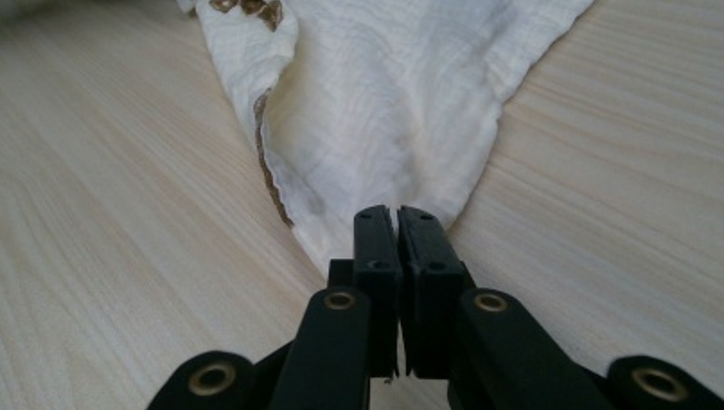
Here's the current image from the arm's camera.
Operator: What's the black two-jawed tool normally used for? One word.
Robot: Gripping
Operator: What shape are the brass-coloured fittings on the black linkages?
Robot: Round rings
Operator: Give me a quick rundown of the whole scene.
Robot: A crinkly white cloth with some brown trim lies on a pale wood-grain surface. A black gripper with its jaws close together reaches in from the bottom, right at the cloth's near end.
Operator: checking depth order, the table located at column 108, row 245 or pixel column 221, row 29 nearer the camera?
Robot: the table located at column 108, row 245
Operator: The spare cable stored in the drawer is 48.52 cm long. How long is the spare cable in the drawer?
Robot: 48.52 cm
